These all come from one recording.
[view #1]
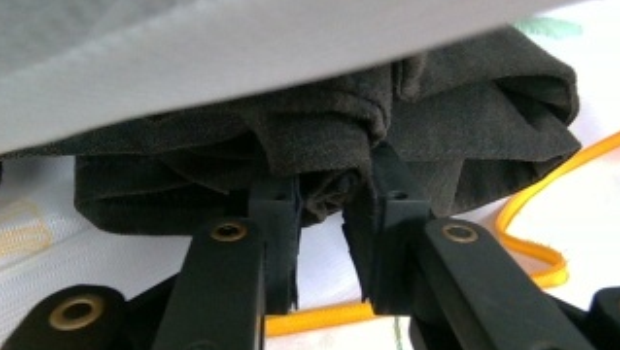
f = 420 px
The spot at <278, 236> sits 8.1 cm from the camera.
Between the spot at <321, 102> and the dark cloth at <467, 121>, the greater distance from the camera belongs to the dark cloth at <467, 121>.
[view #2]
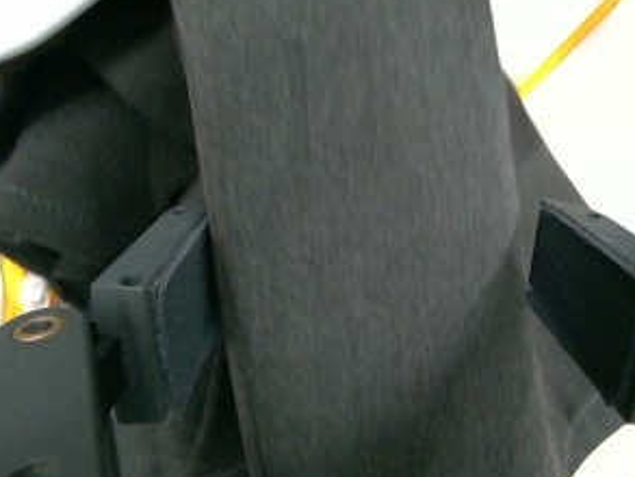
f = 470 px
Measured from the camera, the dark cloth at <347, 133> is 8.4 cm away.
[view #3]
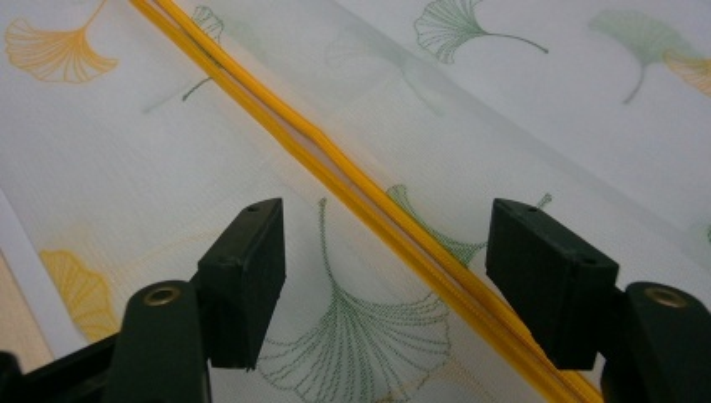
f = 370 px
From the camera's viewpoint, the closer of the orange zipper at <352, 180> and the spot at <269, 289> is the spot at <269, 289>.
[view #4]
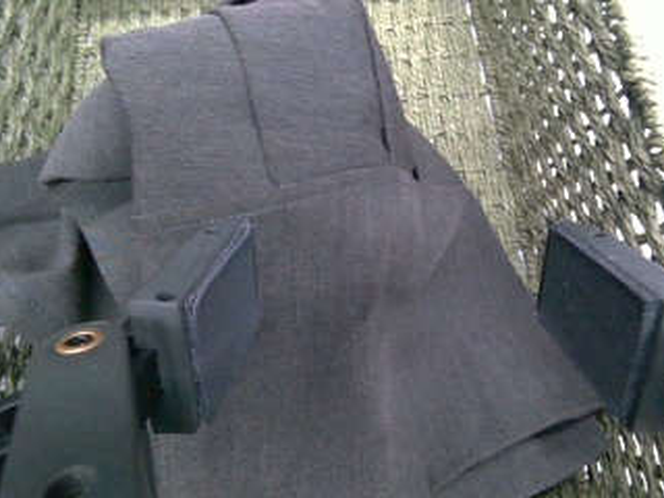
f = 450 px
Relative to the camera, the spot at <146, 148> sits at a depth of 12.9 cm.
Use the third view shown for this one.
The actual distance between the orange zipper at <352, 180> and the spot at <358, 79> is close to 5.3 cm.
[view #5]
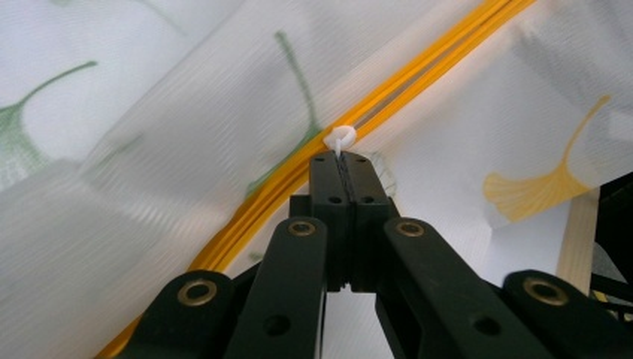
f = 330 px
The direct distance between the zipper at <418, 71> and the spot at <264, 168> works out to 7.9 cm.
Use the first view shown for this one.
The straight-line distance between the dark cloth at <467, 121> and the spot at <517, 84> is 2.5 cm.
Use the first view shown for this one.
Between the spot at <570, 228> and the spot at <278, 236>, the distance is 16.8 cm.
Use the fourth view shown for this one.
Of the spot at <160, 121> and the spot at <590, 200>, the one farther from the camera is the spot at <590, 200>.
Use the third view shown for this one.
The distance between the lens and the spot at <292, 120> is 14.9 cm.
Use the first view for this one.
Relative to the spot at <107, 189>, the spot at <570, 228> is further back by 8.8 cm.
